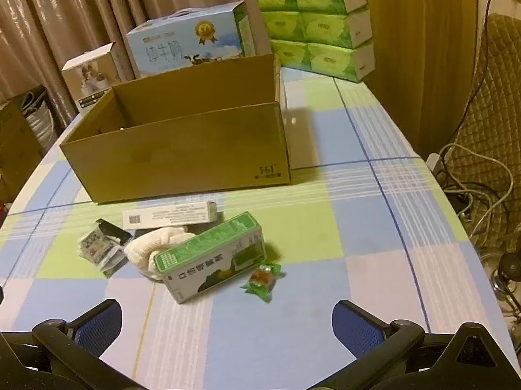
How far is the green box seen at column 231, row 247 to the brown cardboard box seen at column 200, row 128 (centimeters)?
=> 16.4 cm
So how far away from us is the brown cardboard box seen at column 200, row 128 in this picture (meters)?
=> 0.399 m
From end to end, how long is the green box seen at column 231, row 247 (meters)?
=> 0.114 m
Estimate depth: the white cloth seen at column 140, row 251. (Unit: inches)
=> 14.2 in
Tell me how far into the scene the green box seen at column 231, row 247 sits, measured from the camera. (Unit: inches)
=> 13.2 in
